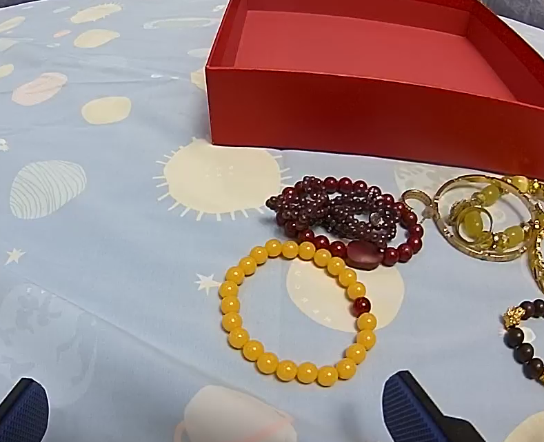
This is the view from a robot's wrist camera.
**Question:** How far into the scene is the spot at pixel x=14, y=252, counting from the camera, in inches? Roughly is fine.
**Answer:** 7 inches

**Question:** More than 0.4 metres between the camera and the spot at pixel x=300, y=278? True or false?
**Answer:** False

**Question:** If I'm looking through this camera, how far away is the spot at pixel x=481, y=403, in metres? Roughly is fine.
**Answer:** 0.14 metres

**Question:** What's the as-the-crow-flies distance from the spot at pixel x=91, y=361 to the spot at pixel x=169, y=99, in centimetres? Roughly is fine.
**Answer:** 19 centimetres

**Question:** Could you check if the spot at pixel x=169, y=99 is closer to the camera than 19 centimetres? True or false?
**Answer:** False

